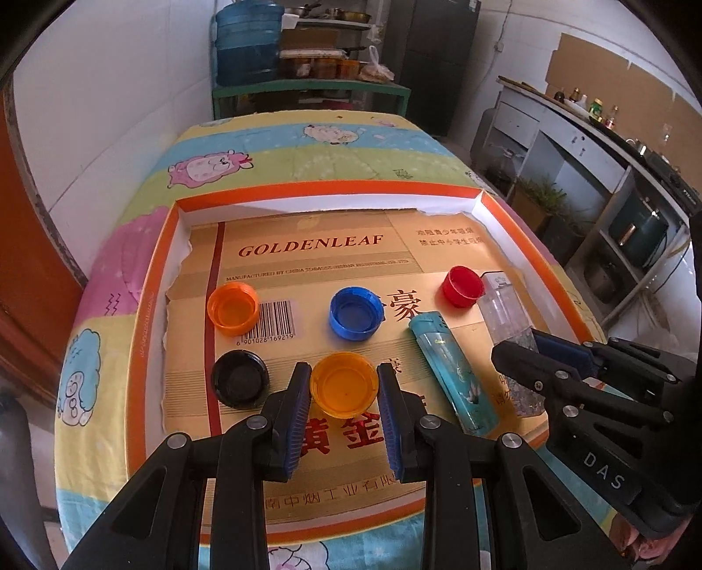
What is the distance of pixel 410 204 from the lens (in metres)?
0.245

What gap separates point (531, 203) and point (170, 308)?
1454mm

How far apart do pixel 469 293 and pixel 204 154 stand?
385mm

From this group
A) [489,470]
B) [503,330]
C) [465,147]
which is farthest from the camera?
[465,147]

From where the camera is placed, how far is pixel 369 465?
11.8cm

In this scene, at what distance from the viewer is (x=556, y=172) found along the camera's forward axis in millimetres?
1053

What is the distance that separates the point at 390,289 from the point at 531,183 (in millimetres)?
1430

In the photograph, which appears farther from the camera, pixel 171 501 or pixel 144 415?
pixel 144 415

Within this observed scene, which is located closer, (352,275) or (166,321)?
(166,321)

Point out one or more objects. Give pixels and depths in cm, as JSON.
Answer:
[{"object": "blue cap", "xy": [355, 314], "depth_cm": 16.1}, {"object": "red cap", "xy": [462, 285], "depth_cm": 18.6}, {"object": "yellow-orange cap", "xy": [345, 390], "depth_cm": 11.7}, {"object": "cardboard-lined tray", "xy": [148, 307], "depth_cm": 12.8}, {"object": "black cap", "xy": [239, 379], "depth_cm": 12.2}]

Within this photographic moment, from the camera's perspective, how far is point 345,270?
0.189 m

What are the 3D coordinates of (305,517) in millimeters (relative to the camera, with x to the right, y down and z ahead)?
(-19, 103, 98)

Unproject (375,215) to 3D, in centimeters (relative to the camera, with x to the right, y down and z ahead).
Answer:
(2.7, -7.7, 23.7)

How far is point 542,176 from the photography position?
3.516ft

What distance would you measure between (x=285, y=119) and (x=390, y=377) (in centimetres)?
51.5

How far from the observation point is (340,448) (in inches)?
4.77

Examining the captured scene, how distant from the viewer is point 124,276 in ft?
0.554

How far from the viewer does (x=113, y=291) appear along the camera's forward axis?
15.8 cm
